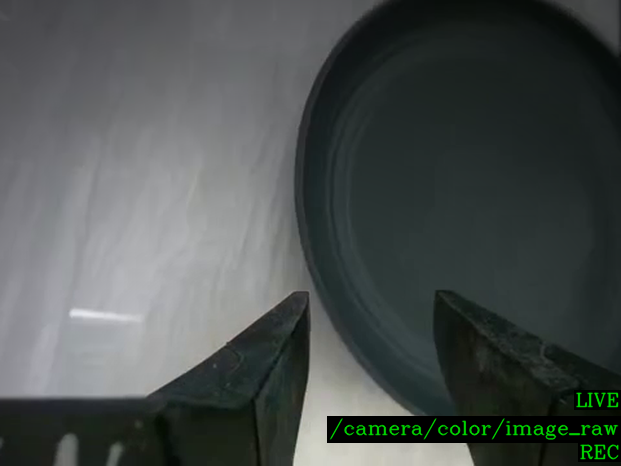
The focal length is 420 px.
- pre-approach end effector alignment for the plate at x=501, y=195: Right 6.9 centimetres; up 0.7 centimetres
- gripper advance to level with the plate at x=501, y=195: 9.9 centimetres
